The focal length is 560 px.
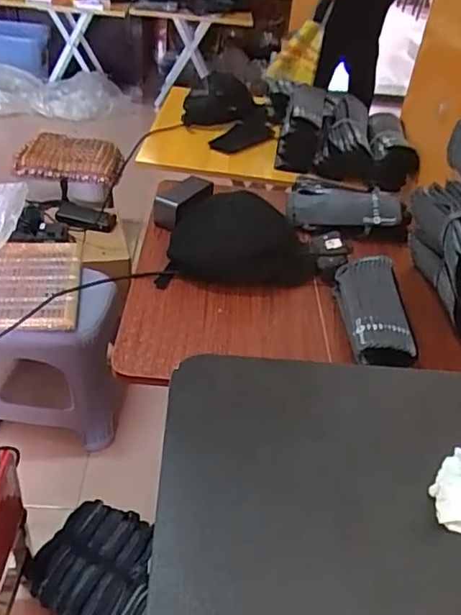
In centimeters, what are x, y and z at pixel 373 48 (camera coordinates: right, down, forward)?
(53.5, -96.8, 214.5)

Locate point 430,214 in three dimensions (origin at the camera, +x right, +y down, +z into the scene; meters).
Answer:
(0.301, -0.140, 0.859)

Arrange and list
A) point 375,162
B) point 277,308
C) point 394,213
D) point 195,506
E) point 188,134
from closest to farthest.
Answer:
point 195,506 → point 277,308 → point 394,213 → point 375,162 → point 188,134

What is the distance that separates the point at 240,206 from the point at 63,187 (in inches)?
44.06

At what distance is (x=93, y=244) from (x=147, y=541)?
2.819ft

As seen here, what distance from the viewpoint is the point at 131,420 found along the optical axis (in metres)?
1.313

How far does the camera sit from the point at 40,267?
131.4cm

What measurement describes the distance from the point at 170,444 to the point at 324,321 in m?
0.497

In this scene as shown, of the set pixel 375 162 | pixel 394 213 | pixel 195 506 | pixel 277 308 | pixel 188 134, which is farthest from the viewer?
pixel 188 134

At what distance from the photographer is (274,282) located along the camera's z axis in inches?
35.83

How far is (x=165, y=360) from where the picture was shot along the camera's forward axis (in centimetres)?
73.9

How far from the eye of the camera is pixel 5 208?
1.325 m

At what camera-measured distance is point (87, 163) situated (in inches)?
72.30

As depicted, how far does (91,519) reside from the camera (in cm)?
106.7

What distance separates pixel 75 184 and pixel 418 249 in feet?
4.201

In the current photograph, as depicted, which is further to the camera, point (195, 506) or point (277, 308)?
point (277, 308)

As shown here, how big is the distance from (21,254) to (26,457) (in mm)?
484

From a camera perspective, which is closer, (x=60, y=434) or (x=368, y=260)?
(x=368, y=260)

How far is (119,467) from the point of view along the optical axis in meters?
1.294

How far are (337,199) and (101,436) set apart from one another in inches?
30.17

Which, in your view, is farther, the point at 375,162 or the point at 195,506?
the point at 375,162

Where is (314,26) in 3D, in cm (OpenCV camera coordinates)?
(31.1, -104.0, 212.1)

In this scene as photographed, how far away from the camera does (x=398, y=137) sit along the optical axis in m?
1.249
